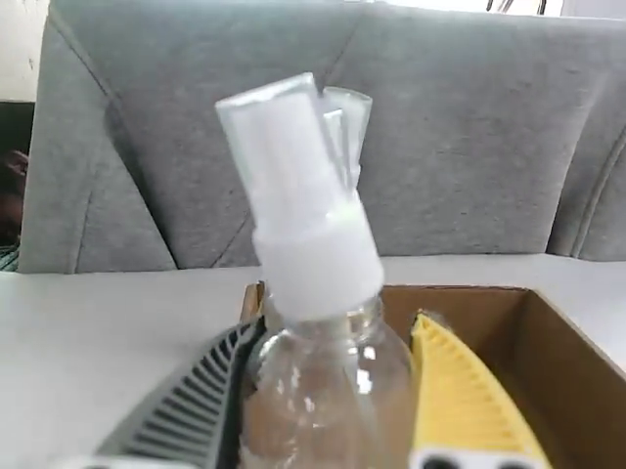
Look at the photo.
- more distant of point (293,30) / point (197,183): Point (197,183)
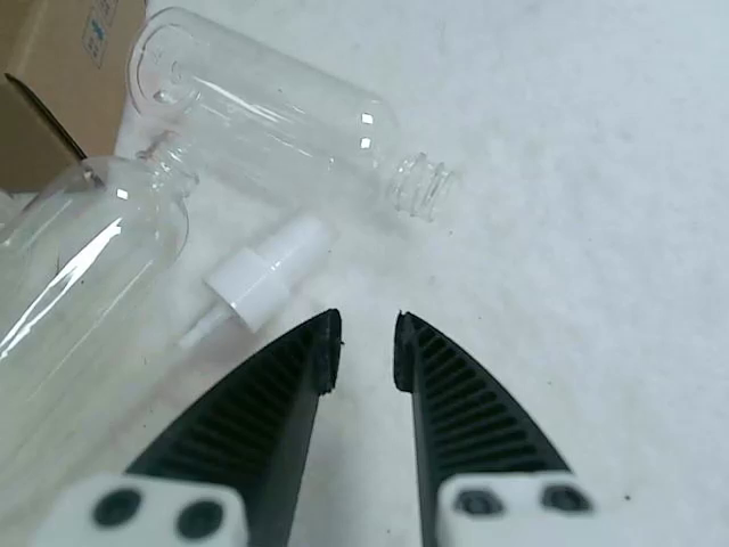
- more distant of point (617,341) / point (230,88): Point (230,88)
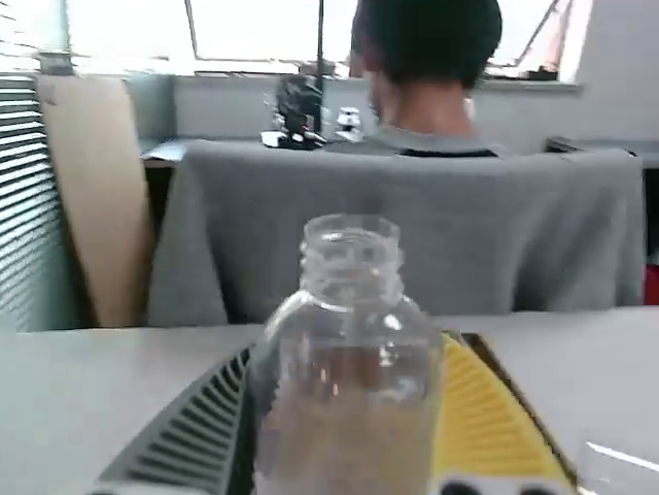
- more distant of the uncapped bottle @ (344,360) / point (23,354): Point (23,354)
